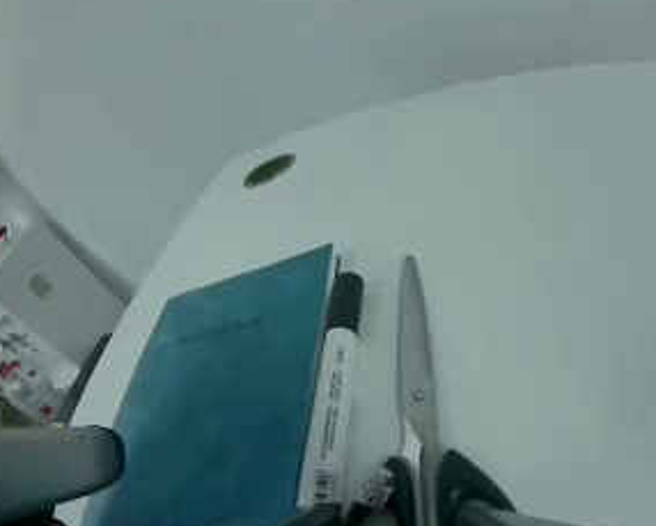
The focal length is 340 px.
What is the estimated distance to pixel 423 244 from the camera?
0.21m

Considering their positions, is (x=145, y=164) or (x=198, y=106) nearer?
(x=198, y=106)

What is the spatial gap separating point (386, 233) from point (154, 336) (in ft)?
0.60

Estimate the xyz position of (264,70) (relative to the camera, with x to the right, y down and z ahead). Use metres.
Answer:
(-0.123, -0.359, 0.638)

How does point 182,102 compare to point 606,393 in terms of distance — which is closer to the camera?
point 606,393

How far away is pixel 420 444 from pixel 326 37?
2.159ft

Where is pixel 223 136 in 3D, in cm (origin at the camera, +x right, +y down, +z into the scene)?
(-22.1, -26.7, 73.8)

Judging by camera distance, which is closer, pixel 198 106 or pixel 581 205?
pixel 581 205

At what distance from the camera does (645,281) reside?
124mm

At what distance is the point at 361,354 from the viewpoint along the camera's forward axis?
0.17 m

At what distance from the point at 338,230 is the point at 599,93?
307 mm

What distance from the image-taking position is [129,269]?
107.0 centimetres

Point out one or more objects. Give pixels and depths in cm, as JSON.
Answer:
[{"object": "scissors", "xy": [411, 435], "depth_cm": 12.2}, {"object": "marker", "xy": [329, 400], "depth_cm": 13.8}, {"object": "notebook", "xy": [216, 400], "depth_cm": 16.8}]

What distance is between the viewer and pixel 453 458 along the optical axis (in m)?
0.11

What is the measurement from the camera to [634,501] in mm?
68

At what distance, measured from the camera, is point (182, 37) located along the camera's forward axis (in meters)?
0.62

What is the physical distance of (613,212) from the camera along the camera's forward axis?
0.16 metres

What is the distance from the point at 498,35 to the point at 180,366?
0.66 m
